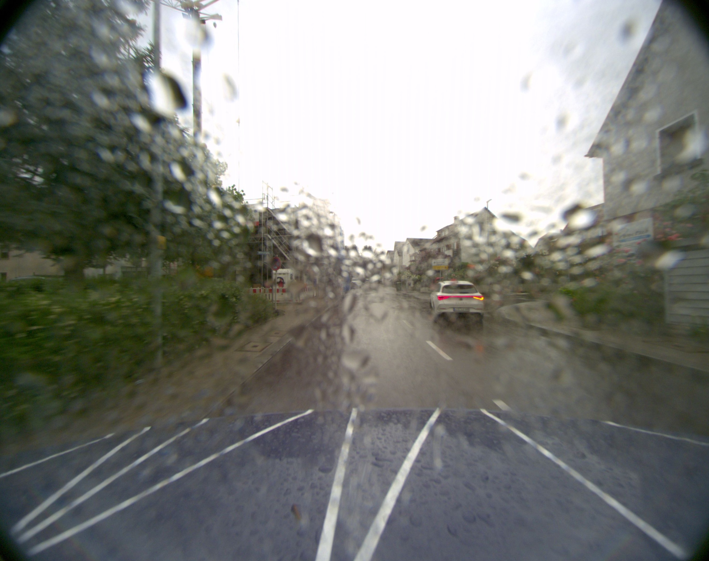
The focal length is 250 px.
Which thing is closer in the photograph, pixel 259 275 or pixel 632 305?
pixel 632 305

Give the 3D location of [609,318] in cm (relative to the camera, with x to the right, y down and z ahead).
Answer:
(675, 92, 661)

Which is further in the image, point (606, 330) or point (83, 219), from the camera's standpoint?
point (606, 330)

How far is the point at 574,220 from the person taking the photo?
1307 inches

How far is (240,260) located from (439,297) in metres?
13.8

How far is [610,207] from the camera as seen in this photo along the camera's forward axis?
32.4 feet

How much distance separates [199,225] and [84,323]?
5.24 metres

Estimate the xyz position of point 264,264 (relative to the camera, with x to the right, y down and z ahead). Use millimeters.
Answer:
(-6719, -1372, 18364)

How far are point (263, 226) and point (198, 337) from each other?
1491 centimetres

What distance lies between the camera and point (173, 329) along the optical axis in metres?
4.36

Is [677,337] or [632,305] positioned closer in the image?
[677,337]

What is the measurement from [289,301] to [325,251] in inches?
260

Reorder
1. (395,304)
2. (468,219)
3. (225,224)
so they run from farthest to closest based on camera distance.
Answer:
(468,219)
(395,304)
(225,224)

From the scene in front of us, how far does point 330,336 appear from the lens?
24.3ft

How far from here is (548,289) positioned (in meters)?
22.9

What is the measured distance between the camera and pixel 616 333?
652 centimetres

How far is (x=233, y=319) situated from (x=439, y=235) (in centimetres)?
3968

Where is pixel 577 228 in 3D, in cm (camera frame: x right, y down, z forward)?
(2851, -700, 3209)

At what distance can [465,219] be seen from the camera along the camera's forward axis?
38.3 meters

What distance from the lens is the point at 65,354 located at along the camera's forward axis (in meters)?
2.80

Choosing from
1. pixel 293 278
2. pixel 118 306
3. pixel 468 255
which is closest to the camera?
pixel 118 306

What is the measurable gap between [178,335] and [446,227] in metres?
39.2

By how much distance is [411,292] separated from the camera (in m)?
27.3
